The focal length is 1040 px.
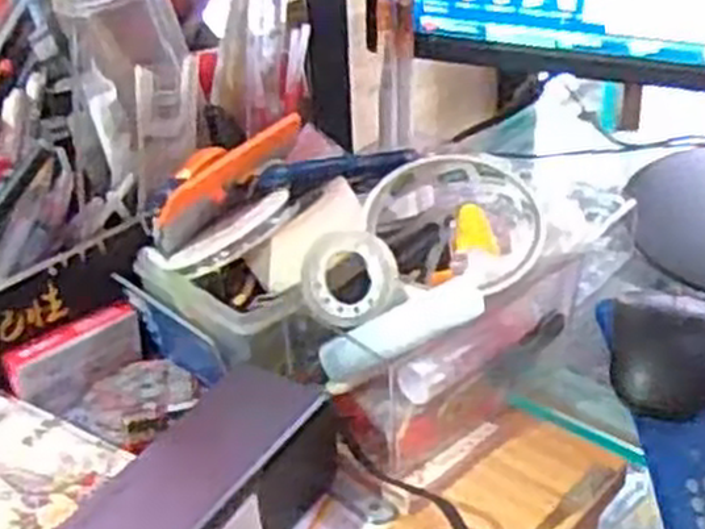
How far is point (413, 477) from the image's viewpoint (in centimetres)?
47.1

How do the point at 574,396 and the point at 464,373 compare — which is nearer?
the point at 464,373

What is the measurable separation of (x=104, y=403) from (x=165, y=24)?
18.6 cm

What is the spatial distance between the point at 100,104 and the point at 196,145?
7.0 cm

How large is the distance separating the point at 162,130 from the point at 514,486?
237mm

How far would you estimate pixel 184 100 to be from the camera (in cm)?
50.8

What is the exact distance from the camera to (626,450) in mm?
488

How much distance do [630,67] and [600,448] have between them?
0.24m

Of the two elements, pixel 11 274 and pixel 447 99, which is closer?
pixel 11 274

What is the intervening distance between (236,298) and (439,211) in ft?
0.39

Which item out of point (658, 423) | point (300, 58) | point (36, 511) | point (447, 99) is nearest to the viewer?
point (36, 511)

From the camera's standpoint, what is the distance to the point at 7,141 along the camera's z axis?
19.70 inches

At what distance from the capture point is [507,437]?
499 millimetres

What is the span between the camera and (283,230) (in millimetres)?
495

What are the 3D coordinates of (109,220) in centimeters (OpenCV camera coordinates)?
(-12.1, -2.2, 51.5)

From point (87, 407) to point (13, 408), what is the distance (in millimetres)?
38

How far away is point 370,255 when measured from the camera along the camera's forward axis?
0.47 metres

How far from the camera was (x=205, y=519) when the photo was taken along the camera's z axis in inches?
15.62

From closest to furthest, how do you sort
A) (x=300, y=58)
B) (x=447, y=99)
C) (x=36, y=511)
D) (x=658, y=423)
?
1. (x=36, y=511)
2. (x=658, y=423)
3. (x=300, y=58)
4. (x=447, y=99)

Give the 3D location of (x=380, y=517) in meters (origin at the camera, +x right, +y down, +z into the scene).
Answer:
(0.012, 0.110, 0.458)

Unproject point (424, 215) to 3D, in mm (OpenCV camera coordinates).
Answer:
(38, -26, 545)

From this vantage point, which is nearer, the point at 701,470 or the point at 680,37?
the point at 701,470

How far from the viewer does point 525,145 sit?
33.59 inches
